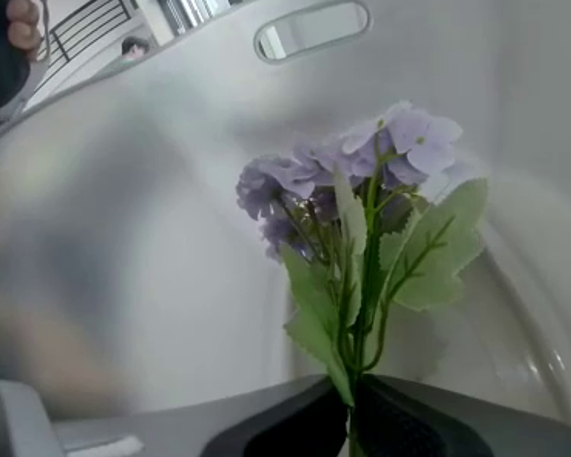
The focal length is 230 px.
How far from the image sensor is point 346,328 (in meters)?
0.091

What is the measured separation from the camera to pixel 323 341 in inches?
3.56

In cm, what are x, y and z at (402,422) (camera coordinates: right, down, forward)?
(3.5, 6.6, 5.6)

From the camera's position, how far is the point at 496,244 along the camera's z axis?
0.525 ft

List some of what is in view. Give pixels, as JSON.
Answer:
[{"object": "purple artificial flowers", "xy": [355, 182]}]

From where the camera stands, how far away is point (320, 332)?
0.301 ft

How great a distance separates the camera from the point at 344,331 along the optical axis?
0.298 feet

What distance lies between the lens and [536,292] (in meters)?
0.114

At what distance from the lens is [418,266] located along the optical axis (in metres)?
0.087

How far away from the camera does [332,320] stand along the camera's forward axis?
0.304 feet

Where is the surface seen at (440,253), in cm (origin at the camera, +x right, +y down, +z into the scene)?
(6.5, 1.0, 8.4)
